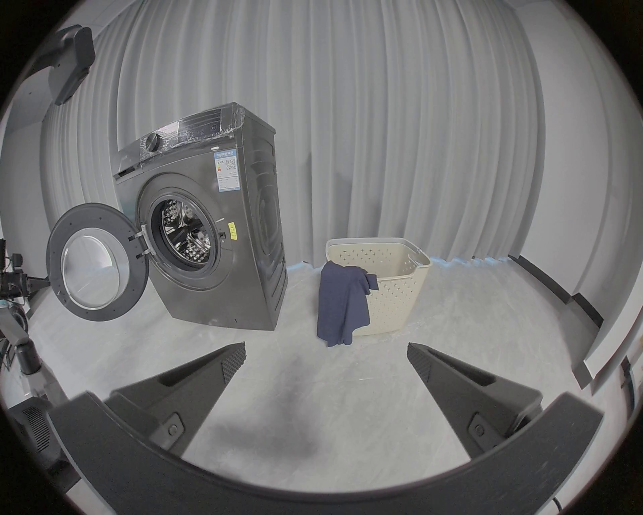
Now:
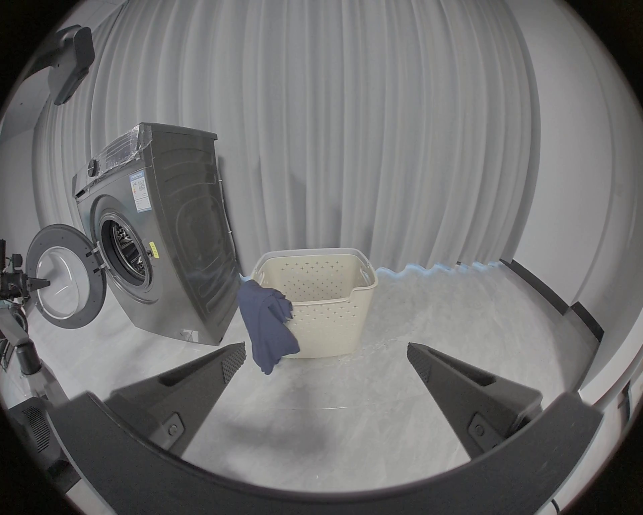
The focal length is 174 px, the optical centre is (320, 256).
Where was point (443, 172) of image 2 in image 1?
[464, 176]
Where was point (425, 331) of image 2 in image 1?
[454, 311]
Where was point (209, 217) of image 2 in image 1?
[271, 206]
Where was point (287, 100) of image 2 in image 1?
[335, 104]
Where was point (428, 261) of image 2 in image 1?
[448, 255]
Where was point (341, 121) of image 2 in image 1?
[384, 128]
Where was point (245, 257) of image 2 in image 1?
[287, 248]
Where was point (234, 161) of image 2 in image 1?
[283, 157]
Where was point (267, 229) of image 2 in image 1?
[310, 222]
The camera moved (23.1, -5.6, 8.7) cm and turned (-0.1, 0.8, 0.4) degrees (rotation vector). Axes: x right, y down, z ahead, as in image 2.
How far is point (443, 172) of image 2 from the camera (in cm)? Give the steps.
In image 1: (464, 176)
Lens distortion: too large to triangulate
Depth by eye ≈ 81.7 cm
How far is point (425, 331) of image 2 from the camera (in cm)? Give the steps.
In image 1: (454, 311)
Lens distortion: too large to triangulate
Depth by eye ≈ 70.7 cm
